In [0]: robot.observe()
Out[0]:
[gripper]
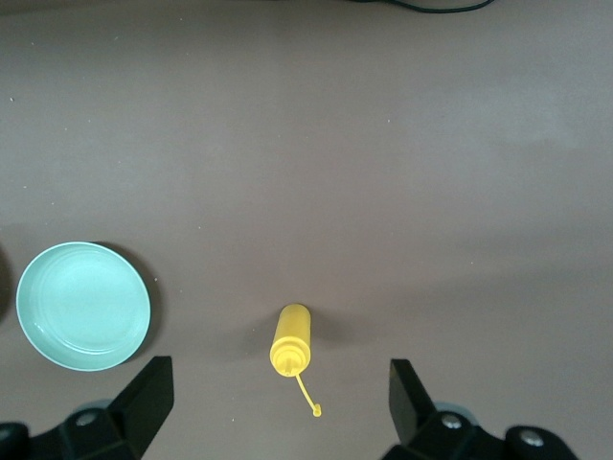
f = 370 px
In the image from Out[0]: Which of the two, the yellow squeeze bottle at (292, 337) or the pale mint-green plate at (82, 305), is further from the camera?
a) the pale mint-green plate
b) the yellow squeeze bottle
a)
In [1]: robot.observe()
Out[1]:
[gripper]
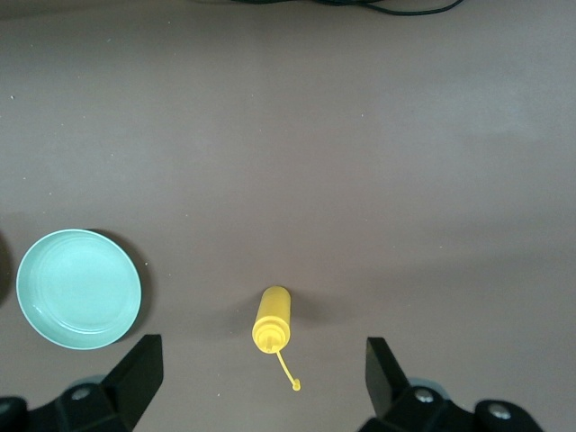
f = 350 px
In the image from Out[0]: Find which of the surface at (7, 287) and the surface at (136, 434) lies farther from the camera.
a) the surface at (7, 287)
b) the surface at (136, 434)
a)
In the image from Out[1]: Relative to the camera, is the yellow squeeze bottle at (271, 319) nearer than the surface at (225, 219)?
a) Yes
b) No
a)
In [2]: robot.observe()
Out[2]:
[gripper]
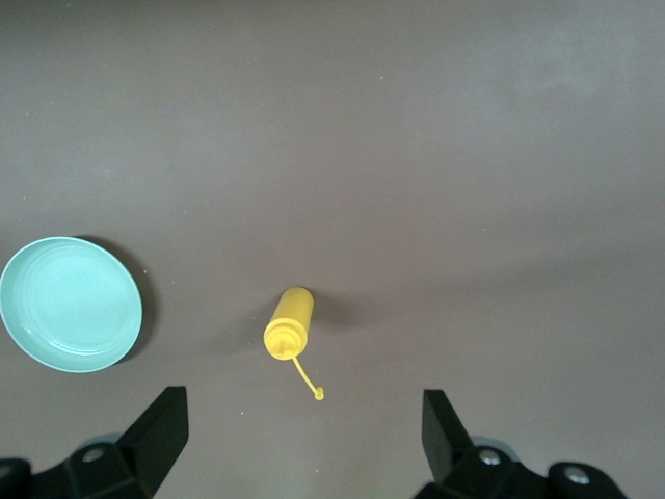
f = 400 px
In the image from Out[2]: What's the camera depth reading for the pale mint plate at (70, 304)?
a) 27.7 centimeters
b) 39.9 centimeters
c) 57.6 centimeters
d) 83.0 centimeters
c)
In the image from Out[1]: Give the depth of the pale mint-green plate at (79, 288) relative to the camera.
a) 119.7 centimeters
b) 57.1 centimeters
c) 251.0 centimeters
b)
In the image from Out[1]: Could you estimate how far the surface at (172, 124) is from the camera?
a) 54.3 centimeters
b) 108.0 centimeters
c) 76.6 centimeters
a)
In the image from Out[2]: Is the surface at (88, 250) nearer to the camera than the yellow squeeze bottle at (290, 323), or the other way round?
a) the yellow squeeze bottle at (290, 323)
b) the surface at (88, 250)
a)
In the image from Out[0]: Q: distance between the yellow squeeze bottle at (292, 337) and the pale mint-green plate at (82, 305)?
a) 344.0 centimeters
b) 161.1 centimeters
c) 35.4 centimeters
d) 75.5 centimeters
c)
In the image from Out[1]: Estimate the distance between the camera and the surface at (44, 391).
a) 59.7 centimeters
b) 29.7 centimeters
a)
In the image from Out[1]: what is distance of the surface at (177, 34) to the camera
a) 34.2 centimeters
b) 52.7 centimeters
b)
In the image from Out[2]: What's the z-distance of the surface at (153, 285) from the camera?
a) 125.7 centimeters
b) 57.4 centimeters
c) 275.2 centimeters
b)
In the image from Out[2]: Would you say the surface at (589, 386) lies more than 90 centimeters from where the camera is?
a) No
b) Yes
a)
